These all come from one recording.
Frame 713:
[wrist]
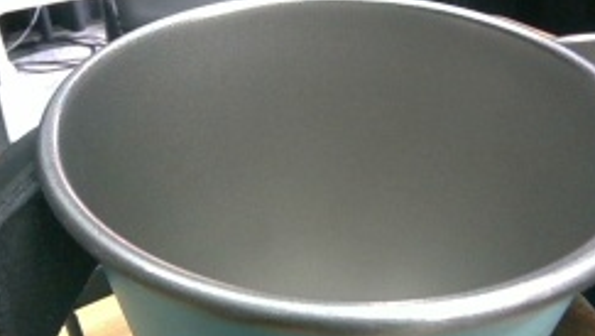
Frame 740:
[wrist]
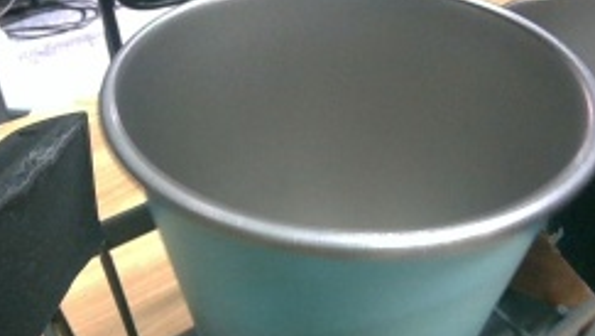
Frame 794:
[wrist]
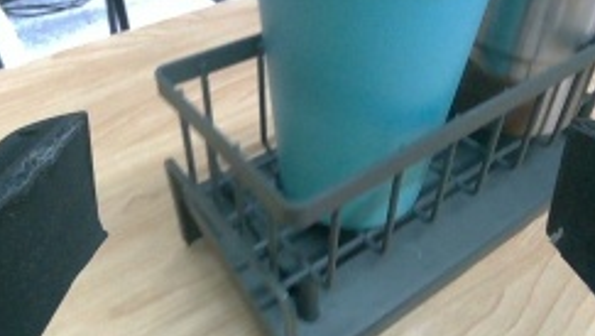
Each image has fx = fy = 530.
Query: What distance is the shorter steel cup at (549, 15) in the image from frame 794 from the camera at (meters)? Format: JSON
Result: {"result_m": 0.212}
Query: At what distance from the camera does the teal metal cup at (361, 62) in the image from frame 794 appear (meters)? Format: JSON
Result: {"result_m": 0.155}
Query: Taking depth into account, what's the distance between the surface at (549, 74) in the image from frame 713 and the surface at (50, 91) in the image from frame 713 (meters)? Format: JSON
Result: {"result_m": 1.714}
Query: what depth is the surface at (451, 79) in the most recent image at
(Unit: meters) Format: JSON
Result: {"result_m": 0.174}
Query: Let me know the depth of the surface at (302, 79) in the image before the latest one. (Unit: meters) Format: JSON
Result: {"result_m": 0.116}
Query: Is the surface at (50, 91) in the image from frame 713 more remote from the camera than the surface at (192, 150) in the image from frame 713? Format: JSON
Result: {"result": true}
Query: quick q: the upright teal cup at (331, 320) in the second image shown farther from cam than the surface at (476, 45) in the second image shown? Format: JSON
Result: {"result": false}
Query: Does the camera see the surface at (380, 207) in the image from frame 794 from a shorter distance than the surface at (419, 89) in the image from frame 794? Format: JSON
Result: {"result": false}
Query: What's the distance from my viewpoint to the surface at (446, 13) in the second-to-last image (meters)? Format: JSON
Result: {"result_m": 0.101}
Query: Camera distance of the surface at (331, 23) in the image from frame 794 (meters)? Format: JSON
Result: {"result_m": 0.148}
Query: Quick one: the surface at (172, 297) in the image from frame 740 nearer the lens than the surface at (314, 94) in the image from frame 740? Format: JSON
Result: {"result": false}
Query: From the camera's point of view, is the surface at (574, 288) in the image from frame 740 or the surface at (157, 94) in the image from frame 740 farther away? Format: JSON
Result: {"result": "surface at (574, 288) in the image from frame 740"}
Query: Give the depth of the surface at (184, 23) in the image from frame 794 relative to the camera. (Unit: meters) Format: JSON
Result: {"result_m": 0.442}
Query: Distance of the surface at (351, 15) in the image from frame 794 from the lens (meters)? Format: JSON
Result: {"result_m": 0.144}
